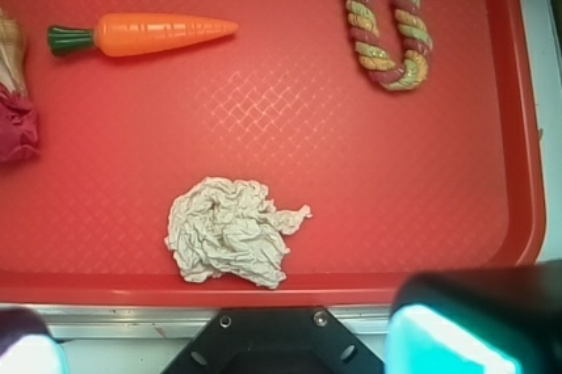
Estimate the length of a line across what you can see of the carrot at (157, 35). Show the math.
Actual span ≈ 12.2 cm
Endpoints: (47, 35), (229, 35)
Apparent span = 229 − 47 = 182 px
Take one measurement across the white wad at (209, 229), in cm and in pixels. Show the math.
Actual span ≈ 7.4 cm
Endpoints: (167, 226), (283, 236)
Apparent span = √((283 − 167)² + (236 − 226)²) = 116 px
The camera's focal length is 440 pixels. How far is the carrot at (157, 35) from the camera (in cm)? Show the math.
Distance = focal length × actual span / apparent span = 440 × 12.2 / 182 = 29.5 cm
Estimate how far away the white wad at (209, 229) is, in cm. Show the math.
Distance = focal length × actual span / apparent span = 440 × 7.4 / 116 = 28.1 cm
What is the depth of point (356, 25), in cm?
30.0
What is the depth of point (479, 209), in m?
0.297
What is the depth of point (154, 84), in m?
0.304
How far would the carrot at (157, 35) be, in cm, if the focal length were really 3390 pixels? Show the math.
Distance = focal length × actual span / apparent span = 3390 × 12.2 / 182 = 227.2 cm
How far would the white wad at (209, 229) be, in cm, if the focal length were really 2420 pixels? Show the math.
Distance = focal length × actual span / apparent span = 2420 × 7.4 / 116 = 154.4 cm
